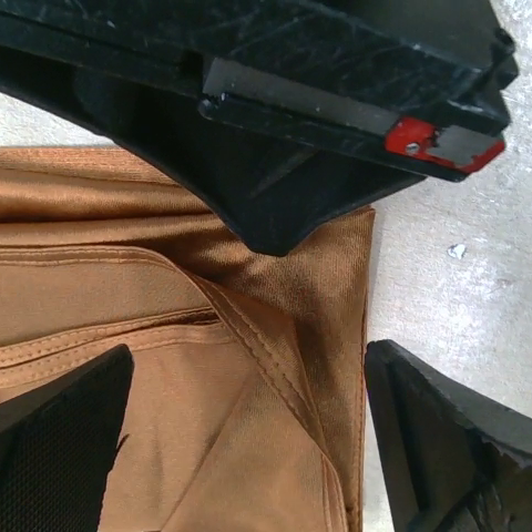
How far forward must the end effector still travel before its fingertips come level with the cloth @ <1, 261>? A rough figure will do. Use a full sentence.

Ignoring sideways offset, the cloth is ahead of the fingertips along the approach axis by 38 millimetres.

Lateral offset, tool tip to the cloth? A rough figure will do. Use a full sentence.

For the fingers to line up with the cloth, the hand should shift 94 millimetres to the left.

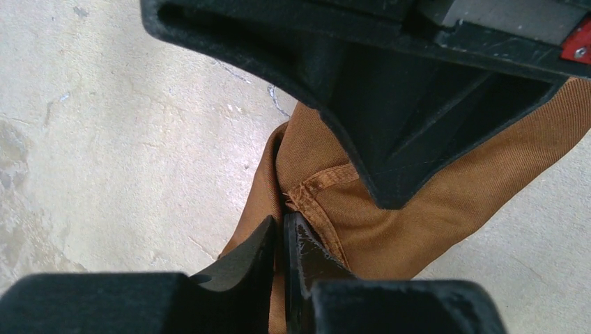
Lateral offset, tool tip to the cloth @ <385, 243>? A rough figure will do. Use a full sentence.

For the fingers to line up with the cloth, the hand should shift 50 millimetres to the right.

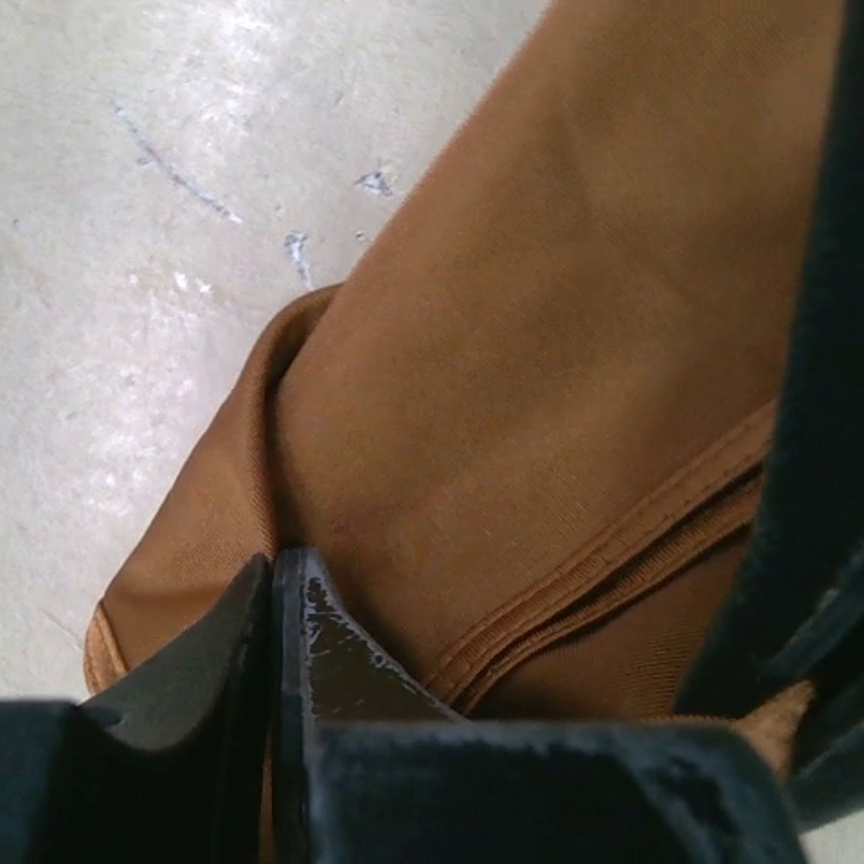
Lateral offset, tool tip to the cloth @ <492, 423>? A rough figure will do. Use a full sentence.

For the fingers to line up with the cloth, the hand should shift 38 millimetres to the right.

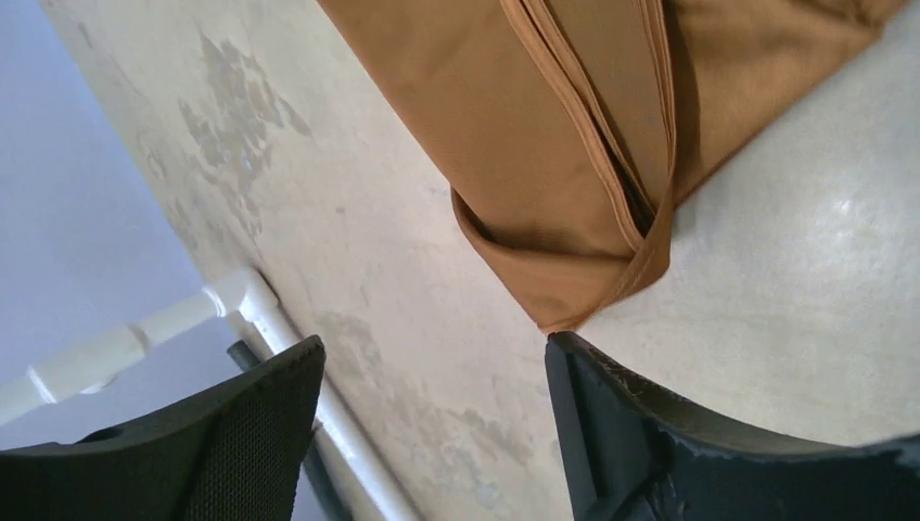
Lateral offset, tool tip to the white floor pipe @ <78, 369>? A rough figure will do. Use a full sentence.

For the fingers to line up with the white floor pipe @ <78, 369>, the hand should shift 270 millimetres to the left.

